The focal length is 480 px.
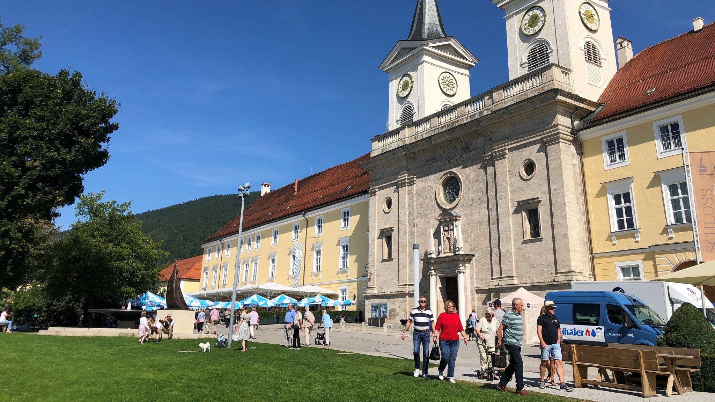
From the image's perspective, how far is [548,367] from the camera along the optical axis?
33.6ft

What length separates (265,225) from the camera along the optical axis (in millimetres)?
50969

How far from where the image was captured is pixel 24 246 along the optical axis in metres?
23.5

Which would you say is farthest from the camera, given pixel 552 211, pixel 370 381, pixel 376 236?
pixel 376 236

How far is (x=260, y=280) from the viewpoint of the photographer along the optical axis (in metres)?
49.8

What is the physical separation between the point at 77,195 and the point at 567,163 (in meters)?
23.7

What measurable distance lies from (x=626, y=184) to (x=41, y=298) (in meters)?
38.1

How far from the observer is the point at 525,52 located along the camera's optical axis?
27641 mm

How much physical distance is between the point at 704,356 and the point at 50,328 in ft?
88.2

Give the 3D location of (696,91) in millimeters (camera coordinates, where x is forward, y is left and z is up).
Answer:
(19766, -13856, 4469)

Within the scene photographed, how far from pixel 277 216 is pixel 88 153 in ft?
90.5

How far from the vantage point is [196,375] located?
1050cm

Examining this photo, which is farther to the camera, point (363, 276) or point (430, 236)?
point (363, 276)

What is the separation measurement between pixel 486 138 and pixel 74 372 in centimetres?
2182

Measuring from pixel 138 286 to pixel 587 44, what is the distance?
34.7 metres

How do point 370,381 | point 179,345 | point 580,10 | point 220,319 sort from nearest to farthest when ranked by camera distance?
point 370,381 < point 179,345 < point 580,10 < point 220,319

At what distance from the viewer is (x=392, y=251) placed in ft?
103

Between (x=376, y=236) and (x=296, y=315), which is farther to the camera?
(x=376, y=236)

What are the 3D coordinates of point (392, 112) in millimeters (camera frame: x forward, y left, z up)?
(36281, -2608, 6604)

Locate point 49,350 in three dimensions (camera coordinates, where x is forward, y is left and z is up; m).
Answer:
(15.39, 9.80, -4.75)

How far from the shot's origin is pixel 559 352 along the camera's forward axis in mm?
10047

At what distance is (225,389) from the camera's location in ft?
29.2
